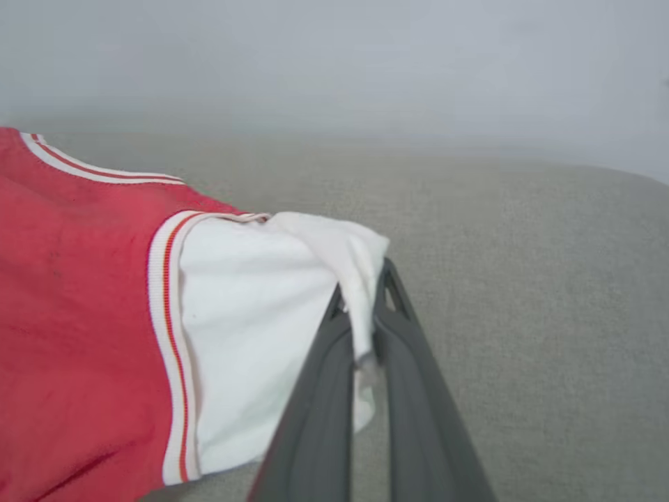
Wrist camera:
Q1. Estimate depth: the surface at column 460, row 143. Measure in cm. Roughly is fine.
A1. Roughly 51 centimeters from the viewpoint.

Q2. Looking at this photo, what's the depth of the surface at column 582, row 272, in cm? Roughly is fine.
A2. It's 26 centimeters away.

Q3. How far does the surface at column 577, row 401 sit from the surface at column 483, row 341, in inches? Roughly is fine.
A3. That's roughly 3 inches.

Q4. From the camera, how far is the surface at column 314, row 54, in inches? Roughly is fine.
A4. 18 inches.

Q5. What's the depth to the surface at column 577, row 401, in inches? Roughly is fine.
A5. About 8 inches from the camera.

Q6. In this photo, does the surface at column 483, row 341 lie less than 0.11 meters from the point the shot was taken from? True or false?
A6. false

